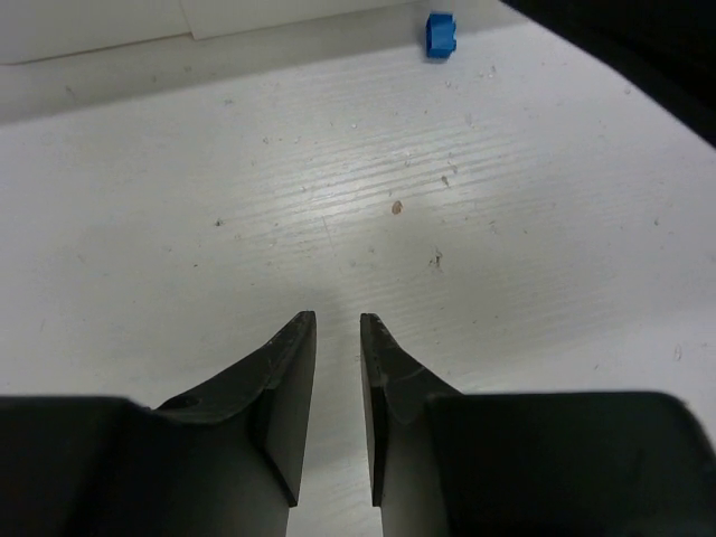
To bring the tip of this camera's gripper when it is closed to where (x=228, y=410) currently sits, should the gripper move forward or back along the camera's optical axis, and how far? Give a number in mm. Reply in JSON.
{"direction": "back", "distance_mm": 81}

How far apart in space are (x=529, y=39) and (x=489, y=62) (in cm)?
2.5

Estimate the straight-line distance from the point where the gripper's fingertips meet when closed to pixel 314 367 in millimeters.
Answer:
27

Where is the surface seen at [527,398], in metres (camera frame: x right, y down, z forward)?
(0.013, 0.010, 0.034)

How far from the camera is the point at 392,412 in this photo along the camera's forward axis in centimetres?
6.9

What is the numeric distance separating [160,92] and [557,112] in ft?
0.555

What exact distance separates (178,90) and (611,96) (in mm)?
192

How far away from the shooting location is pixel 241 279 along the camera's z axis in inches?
6.49

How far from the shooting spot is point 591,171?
19.7 cm

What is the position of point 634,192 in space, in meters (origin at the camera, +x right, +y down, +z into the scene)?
(0.127, -0.038, 0.200)

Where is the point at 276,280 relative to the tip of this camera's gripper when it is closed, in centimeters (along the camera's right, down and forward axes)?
(-2.6, -1.4, 1.8)

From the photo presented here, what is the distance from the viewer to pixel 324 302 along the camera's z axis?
170 mm

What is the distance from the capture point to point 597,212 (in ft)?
0.641

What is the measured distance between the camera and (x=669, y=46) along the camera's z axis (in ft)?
0.211

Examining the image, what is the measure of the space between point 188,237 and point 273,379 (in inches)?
3.70

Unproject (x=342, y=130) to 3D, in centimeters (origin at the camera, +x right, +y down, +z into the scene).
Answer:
(-0.7, -5.9, 17.8)

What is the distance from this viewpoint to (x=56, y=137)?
0.519ft

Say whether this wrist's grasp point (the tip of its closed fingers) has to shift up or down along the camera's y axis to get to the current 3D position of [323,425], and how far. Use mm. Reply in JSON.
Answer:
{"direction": "down", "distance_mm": 41}

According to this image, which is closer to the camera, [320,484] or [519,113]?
[320,484]

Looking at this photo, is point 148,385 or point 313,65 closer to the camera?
point 148,385

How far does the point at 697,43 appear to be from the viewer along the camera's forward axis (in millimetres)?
62

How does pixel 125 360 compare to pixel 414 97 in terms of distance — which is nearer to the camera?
pixel 125 360

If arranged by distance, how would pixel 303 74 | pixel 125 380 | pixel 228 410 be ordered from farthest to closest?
pixel 303 74
pixel 125 380
pixel 228 410

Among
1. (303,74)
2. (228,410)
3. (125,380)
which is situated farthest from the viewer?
(303,74)

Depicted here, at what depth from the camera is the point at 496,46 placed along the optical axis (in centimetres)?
19.5

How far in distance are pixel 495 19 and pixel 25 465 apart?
0.744ft

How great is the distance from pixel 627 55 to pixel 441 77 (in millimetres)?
130
